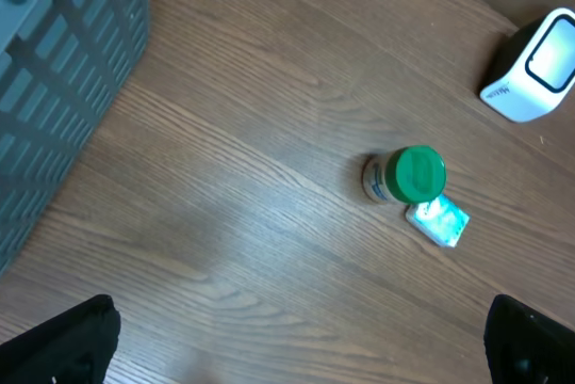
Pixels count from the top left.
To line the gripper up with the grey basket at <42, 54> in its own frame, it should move 135 mm left and 57 mm up.
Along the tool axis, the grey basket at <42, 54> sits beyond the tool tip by 133 mm.
